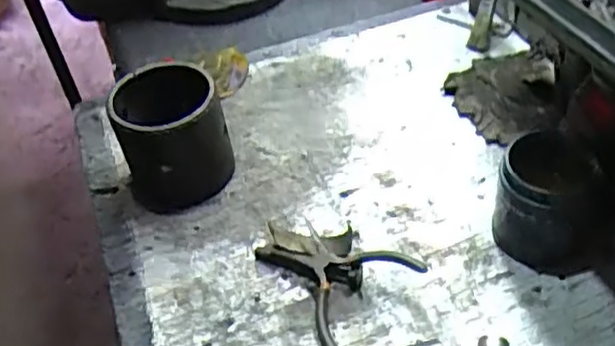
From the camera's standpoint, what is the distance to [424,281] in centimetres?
64.0

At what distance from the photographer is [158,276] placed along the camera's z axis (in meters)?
0.68

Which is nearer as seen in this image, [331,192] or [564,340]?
[564,340]

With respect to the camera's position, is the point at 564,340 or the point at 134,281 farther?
the point at 134,281

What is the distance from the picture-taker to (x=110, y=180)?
2.546 ft

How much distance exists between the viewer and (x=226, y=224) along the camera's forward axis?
0.71 m

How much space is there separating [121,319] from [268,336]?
0.452ft

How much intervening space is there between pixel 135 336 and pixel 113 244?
0.11m

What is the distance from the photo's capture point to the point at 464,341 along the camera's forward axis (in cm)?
59.5

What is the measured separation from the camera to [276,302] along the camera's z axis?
2.131 ft

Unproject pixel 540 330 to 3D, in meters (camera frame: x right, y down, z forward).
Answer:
(0.210, 0.142, 0.598)

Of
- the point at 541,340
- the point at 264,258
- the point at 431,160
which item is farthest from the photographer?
the point at 431,160

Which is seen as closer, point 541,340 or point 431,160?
point 541,340

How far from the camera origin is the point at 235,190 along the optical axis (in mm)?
744

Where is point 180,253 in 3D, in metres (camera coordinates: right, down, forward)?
(-0.125, 0.080, 0.696)

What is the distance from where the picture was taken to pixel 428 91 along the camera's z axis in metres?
0.84

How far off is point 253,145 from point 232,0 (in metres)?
0.27

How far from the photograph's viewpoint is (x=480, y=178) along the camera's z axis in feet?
2.43

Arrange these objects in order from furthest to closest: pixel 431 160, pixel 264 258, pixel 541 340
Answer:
pixel 431 160 → pixel 264 258 → pixel 541 340

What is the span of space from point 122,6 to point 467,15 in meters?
0.49

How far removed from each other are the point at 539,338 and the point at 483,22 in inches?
19.83

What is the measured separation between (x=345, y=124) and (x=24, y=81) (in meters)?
1.59

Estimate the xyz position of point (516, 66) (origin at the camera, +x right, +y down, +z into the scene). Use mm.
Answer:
(266, -136, 847)
